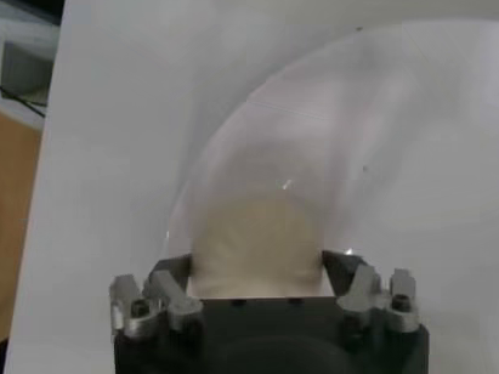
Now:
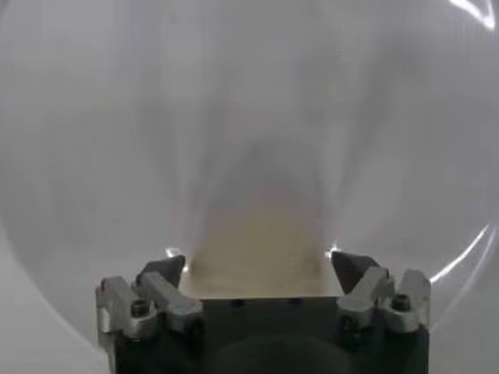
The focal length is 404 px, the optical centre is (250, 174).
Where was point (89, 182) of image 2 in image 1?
hidden
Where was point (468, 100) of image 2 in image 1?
out of view
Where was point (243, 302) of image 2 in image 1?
on the gripper
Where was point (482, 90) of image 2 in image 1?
out of view
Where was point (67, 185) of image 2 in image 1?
hidden
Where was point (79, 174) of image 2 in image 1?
hidden
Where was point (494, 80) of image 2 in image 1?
out of view
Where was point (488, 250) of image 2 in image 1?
out of view
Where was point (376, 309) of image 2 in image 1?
on the gripper
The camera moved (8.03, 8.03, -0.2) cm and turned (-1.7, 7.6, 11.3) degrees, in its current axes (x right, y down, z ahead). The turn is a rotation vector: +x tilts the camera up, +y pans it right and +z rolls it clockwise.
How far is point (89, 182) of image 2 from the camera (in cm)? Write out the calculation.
Match in image 1: hidden, so can't triangulate
Depth: about 25.6 cm
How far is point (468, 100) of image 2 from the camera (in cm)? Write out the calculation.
Match in image 1: out of view, so can't triangulate
Depth: about 25.7 cm
